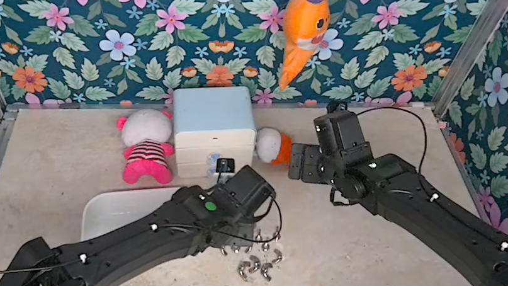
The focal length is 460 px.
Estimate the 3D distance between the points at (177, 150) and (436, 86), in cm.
73.7
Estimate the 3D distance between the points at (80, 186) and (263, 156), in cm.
42.7
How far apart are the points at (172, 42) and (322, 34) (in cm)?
35.3
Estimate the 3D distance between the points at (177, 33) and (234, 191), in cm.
56.1
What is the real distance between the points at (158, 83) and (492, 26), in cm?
79.5
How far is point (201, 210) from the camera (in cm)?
60.3
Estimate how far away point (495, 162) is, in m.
1.051
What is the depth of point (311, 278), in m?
0.927
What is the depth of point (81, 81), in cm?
120.7
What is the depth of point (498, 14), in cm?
102.2
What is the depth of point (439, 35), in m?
1.101
